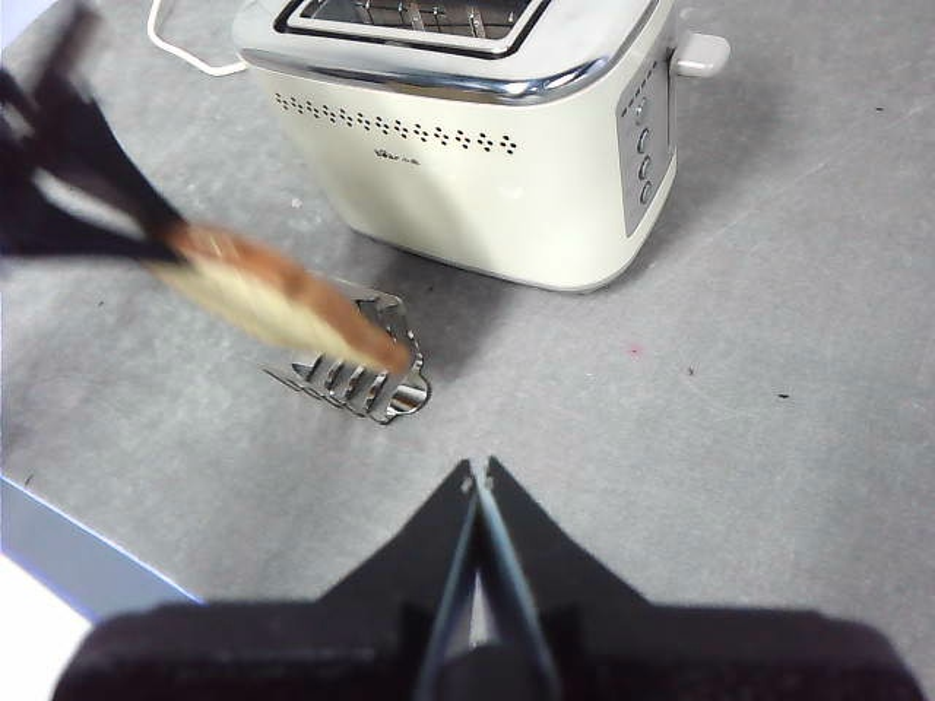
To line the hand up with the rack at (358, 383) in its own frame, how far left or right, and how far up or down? left 87 millimetres / down 122 millimetres
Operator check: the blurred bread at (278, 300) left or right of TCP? left
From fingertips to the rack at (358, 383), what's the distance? 359 millimetres
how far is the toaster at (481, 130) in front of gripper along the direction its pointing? 255 millimetres
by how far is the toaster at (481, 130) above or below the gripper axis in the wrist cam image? up 54 millimetres
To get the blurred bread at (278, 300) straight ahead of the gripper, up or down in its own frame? down
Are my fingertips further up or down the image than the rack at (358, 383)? down
